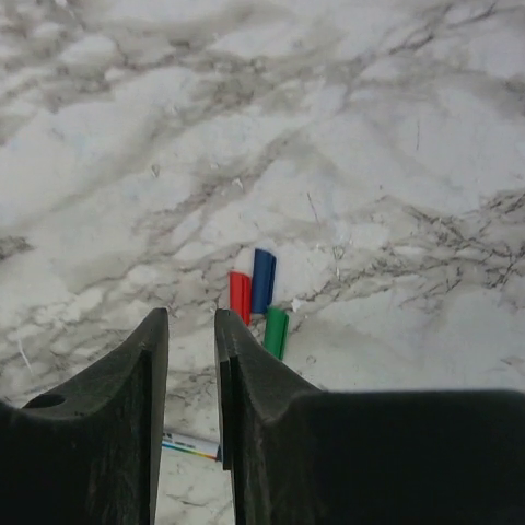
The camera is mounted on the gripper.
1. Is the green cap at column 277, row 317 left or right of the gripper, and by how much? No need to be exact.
Should be 2in to the right.
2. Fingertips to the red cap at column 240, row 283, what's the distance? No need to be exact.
About 5in from the red cap at column 240, row 283.
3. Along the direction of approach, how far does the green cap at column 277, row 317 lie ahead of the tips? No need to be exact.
3in.
